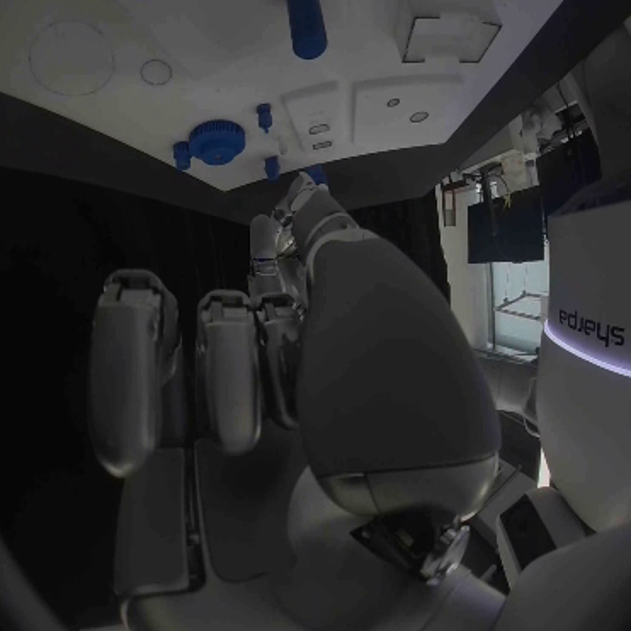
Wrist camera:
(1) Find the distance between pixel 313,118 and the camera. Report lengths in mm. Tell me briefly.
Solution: Pixel 313,118 has a depth from the camera of 192 mm.
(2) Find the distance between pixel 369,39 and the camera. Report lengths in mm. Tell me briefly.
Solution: Pixel 369,39 has a depth from the camera of 110 mm.
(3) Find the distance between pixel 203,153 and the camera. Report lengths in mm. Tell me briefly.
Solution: Pixel 203,153 has a depth from the camera of 186 mm.
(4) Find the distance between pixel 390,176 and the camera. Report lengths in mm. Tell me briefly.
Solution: Pixel 390,176 has a depth from the camera of 422 mm.
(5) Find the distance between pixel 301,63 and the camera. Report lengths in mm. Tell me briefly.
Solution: Pixel 301,63 has a depth from the camera of 127 mm.
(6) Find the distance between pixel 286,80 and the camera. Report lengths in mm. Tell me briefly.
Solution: Pixel 286,80 has a depth from the camera of 142 mm.
